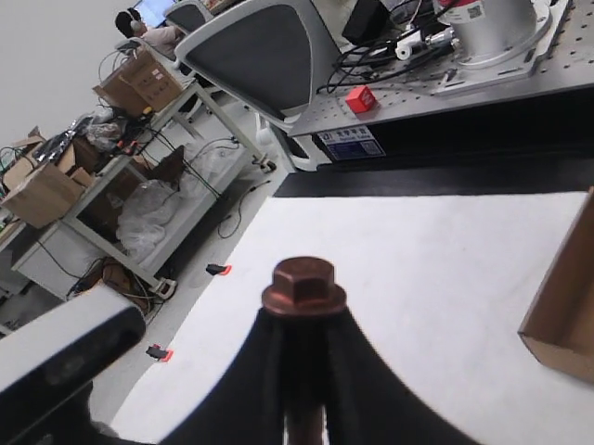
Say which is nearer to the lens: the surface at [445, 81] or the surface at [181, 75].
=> surface at [445, 81]
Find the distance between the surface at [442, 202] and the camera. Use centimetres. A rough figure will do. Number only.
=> 56
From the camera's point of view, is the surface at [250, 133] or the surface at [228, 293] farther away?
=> surface at [250, 133]
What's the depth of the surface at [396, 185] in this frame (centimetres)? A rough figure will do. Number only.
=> 64
